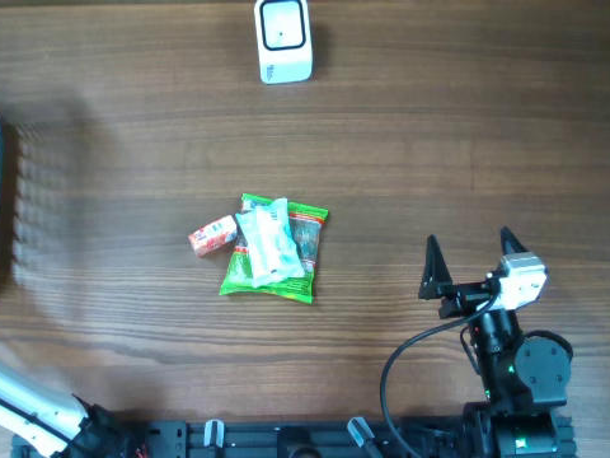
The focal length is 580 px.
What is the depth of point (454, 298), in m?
0.682
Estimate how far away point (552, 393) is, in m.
0.577
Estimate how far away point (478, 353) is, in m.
0.685
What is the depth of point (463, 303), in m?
0.675
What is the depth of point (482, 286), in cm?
68.2
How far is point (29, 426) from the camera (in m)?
0.630
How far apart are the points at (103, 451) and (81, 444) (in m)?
0.035
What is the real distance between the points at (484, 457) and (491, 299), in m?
0.175
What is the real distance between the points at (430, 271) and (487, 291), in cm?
7.9
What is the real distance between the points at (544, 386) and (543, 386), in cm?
0.1
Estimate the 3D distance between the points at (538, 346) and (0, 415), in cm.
56.0
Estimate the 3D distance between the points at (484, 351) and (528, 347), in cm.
9.4
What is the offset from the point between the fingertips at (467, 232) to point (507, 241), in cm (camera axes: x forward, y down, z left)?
0.2, 1.1, -5.3
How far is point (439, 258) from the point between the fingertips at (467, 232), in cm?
6.9
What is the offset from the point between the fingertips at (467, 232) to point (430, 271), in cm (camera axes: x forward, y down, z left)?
-0.8, 5.0, 4.9
